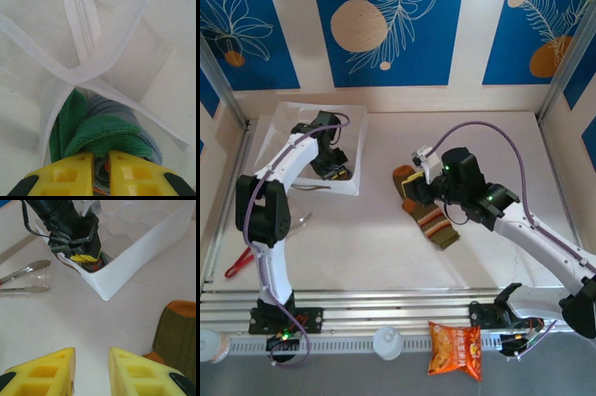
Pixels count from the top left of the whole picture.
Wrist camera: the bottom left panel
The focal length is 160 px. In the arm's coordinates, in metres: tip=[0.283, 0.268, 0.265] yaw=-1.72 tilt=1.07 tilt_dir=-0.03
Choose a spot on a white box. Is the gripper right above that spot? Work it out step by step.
White box: at (143, 245)
Spot straight below the gripper: (119, 388)
Offset right in the image ~ 0.085 m
Offset up in the image ~ 0.280 m
Image right, in the arm's axes = (cos(yaw), sin(yaw)) = (cos(-1.72), sin(-1.72)) = (-0.149, -0.989)
Image up, in the arm's axes = (-sin(yaw), cos(yaw)) = (0.989, -0.149)
Move = offset right * image right + offset up * image up = 0.085 * (-0.149, -0.989) + 0.280 * (0.989, -0.149) = (0.264, -0.126) m
Goal = tip + move = (0.283, 0.268) + (0.264, -0.126) = (0.547, 0.142) m
Length of the move = sqrt(0.264**2 + (-0.126)**2) = 0.293 m
Lined up (within 0.02 m)? 0.293 >= 0.02, so no
